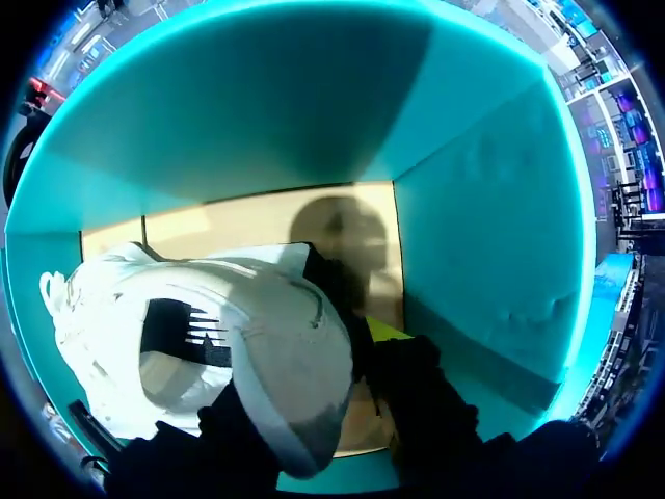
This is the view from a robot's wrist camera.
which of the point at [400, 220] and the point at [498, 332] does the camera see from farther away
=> The point at [400, 220] is the more distant one.
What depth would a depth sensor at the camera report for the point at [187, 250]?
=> The depth is 0.142 meters.
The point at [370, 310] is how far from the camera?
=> I'd estimate 0.158 meters.
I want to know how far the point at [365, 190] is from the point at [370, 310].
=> Close to 0.088 meters.
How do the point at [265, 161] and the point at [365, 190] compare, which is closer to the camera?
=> That's the point at [265, 161].
